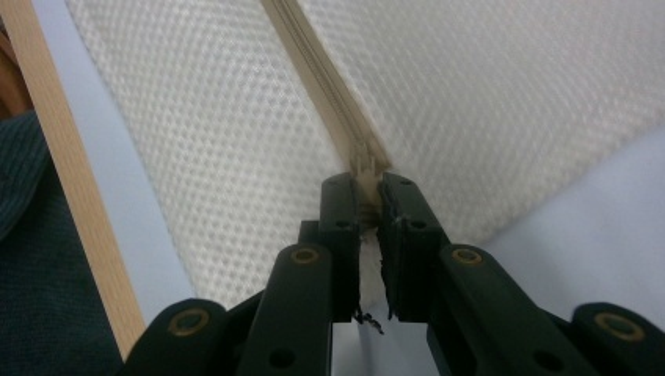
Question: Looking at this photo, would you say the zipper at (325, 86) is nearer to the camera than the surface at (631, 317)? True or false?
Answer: False

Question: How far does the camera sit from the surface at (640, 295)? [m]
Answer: 0.129 meters

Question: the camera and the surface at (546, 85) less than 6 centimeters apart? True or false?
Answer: False

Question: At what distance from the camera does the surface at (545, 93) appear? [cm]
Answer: 13.9 centimeters

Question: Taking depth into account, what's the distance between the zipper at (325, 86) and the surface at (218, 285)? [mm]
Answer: 82 millimeters

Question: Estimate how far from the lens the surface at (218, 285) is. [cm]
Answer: 11.5 centimeters

